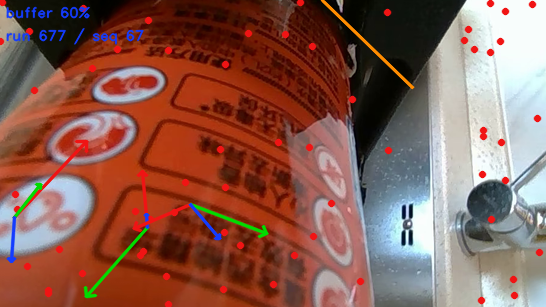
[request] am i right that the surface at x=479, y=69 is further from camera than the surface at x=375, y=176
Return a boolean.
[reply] true
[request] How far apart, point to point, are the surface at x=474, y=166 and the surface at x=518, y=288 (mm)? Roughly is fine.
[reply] 169 millimetres
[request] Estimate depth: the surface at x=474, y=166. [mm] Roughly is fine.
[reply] 528 millimetres
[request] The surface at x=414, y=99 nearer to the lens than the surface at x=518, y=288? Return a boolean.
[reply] false
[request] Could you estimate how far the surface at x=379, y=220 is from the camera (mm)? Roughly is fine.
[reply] 480 millimetres
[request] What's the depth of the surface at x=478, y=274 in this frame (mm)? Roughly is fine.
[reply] 450 millimetres
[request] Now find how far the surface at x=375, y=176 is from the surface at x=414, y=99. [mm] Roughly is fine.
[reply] 118 millimetres
